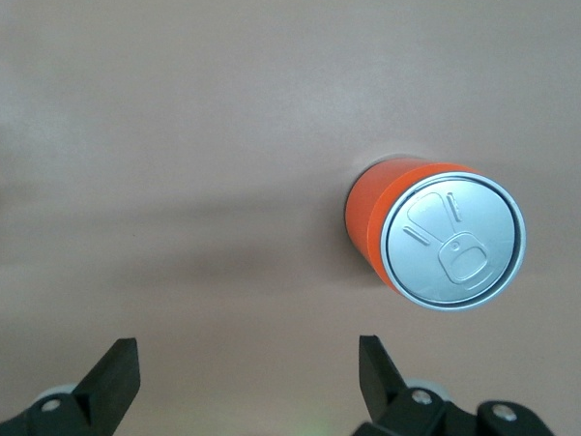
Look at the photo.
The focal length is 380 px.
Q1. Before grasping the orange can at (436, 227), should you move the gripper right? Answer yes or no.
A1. Yes

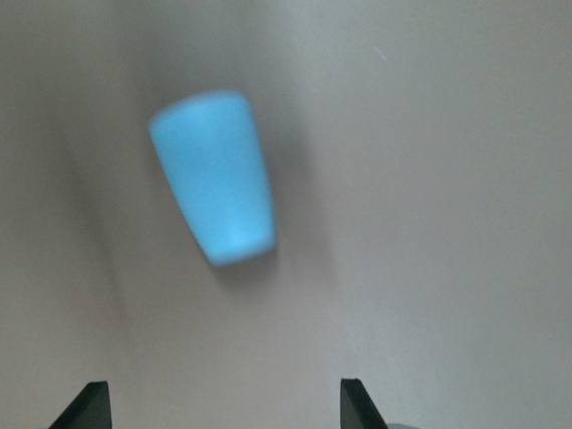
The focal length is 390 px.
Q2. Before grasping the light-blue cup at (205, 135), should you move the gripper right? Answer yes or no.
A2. No

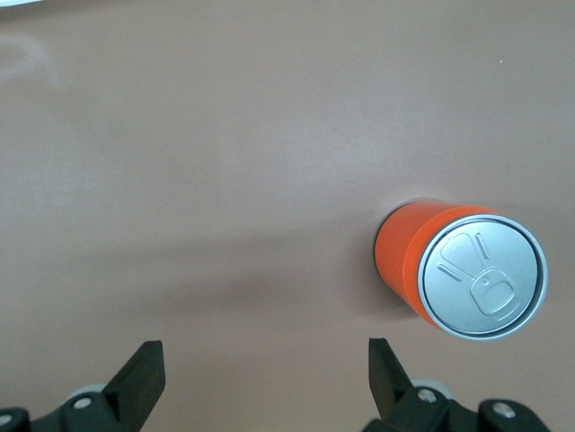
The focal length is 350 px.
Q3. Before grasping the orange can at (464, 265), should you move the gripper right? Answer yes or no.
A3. Yes

